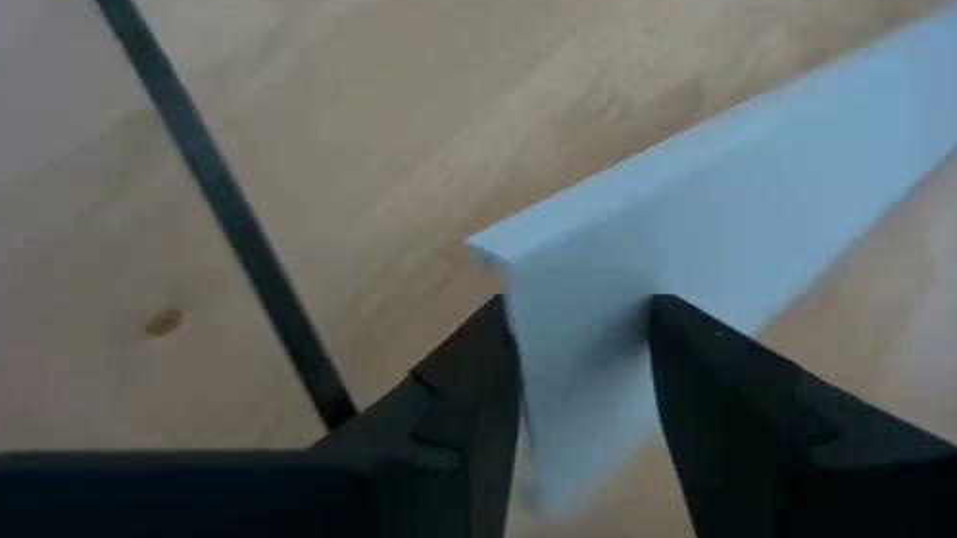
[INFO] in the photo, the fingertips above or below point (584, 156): below
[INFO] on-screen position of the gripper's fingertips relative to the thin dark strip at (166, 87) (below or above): below
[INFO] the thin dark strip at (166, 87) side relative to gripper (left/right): left
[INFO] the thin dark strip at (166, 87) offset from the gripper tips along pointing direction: 2.8 centimetres
